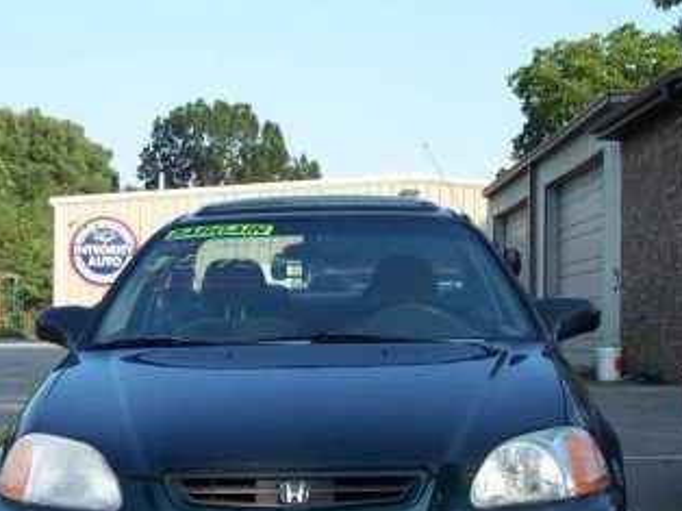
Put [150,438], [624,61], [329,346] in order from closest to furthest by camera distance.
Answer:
[150,438], [329,346], [624,61]

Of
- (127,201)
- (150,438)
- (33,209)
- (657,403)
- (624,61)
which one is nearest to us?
(150,438)

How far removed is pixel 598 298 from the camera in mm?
18773

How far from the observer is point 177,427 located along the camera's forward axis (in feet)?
11.8

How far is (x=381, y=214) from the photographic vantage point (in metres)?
5.18

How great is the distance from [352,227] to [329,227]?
0.10m

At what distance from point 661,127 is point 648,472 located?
8493 mm

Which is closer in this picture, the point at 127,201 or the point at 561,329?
the point at 561,329

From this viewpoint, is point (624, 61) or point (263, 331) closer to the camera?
point (263, 331)

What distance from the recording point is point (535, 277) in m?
23.6

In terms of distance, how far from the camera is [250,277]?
16.0 feet

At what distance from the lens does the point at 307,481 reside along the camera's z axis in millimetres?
3389

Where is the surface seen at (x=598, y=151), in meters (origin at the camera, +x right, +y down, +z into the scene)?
(3.71, -1.50, 18.23)

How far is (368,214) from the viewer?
5.17 m

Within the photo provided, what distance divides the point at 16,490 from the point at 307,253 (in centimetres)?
169

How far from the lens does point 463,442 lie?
3.51 m

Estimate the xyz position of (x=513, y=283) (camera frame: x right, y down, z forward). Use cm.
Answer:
(66, 11, 483)

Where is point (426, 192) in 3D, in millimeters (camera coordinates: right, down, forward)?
(2285, -1669, 33661)

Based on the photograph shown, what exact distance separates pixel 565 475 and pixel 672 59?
162ft

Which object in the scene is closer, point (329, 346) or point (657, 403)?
point (329, 346)

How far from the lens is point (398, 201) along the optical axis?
17.9 ft

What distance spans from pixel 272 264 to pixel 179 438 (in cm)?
147

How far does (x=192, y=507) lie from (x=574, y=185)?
18.3m
